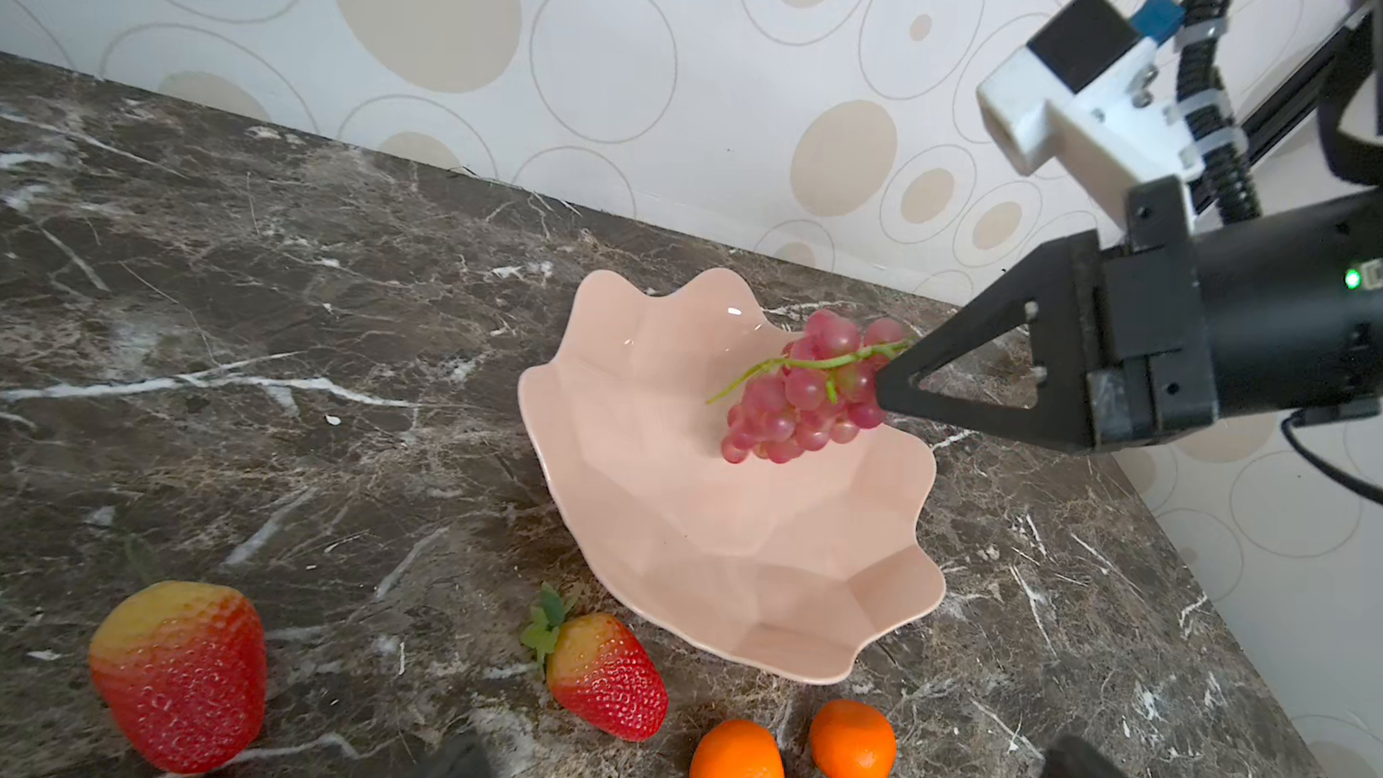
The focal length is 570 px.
Measure longest side of the bowl-side strawberry @ (x=603, y=674). Measure in centimetres.
Answer:
7.1 centimetres
What's the depth to the glossy pale pink scalloped bowl (centimetres)?
Answer:
34.4 centimetres
Estimate the camera's range to the bowl-side strawberry @ (x=603, y=674). Measure in centimetres.
Answer:
24.2 centimetres
